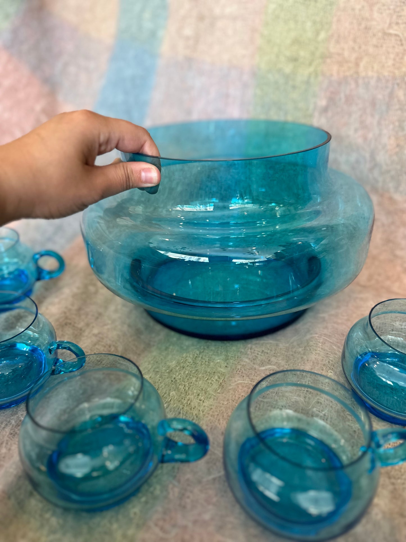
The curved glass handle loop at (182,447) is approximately 2.6 cm in width.
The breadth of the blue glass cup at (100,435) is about 8.5 cm.
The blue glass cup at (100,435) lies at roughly 39.7 cm from the camera.
